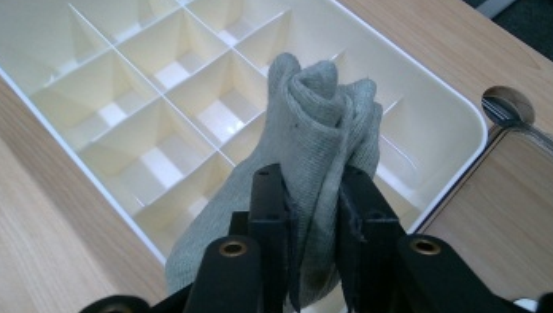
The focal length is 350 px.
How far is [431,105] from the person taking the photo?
0.236 m

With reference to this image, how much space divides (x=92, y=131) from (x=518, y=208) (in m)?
0.340

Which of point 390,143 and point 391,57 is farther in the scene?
point 390,143

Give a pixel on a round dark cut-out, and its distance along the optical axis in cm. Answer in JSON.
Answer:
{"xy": [507, 104], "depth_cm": 31.2}

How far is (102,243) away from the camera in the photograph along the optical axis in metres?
0.238

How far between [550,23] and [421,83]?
1.327 meters

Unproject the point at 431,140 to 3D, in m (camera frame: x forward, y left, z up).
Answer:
(0.252, -0.113, 0.011)

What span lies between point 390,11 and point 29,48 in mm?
319

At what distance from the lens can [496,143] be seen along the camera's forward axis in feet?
0.949

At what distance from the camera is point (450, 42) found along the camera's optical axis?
33.8cm

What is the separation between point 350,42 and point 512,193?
176 mm

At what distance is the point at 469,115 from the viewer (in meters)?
0.216

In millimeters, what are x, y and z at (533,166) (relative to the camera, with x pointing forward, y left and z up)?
(283, -212, -8)

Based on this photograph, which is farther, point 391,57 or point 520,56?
point 520,56

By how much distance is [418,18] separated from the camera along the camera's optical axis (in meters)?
0.349

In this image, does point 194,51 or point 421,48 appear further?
point 421,48

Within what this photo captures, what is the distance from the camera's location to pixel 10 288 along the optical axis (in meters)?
0.222

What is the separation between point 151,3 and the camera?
1.024 ft

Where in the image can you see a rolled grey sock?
(315, 137)
